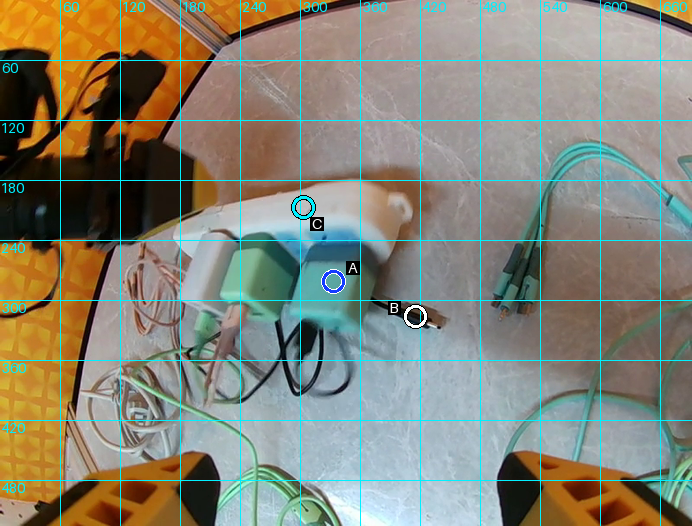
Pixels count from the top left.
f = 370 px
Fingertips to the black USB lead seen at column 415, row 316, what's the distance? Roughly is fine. 127 millimetres
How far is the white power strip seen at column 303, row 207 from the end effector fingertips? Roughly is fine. 154 millimetres
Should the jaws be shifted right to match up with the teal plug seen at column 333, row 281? Nope
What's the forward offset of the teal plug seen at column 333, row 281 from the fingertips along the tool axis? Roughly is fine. 123 millimetres
